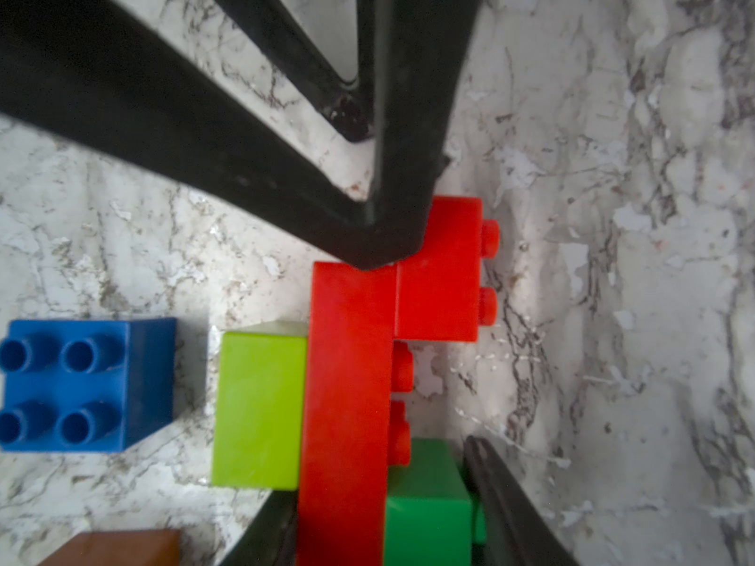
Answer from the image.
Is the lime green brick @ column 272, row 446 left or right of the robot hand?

left

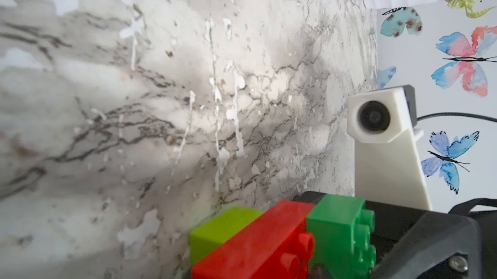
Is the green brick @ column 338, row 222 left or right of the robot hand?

right

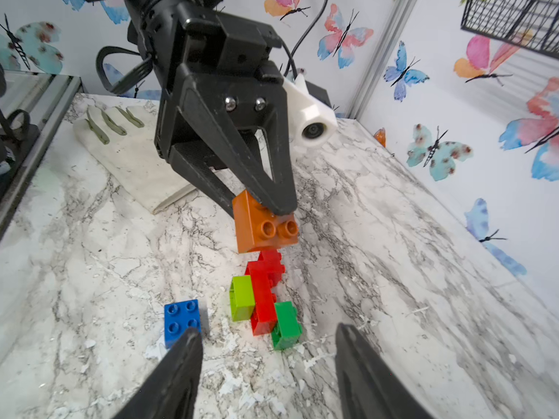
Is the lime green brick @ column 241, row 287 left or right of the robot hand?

left

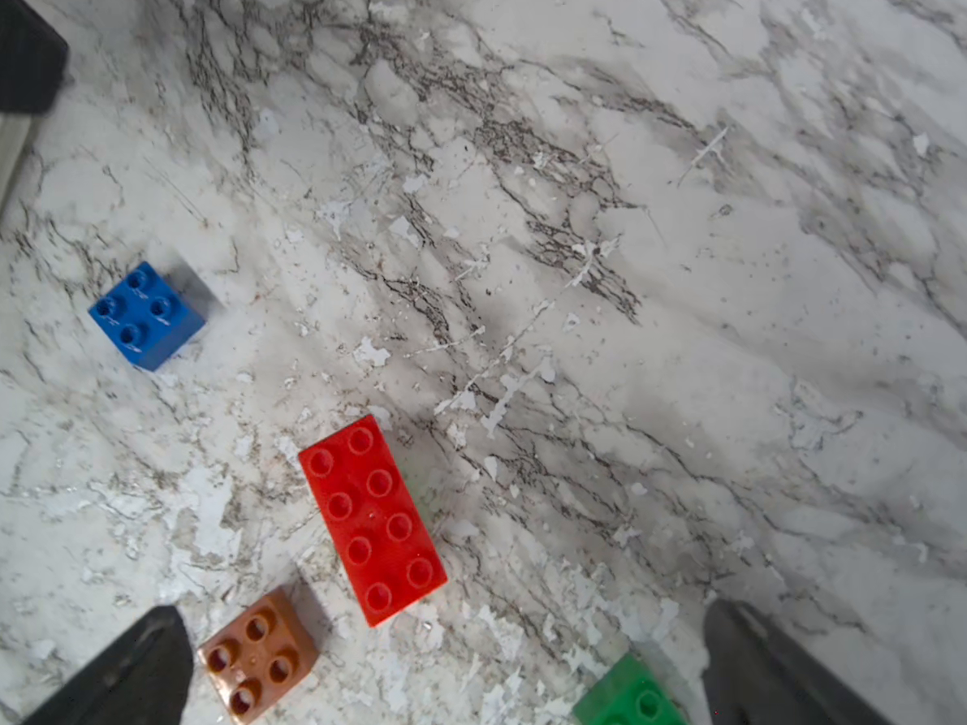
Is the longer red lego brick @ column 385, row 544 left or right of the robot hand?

left

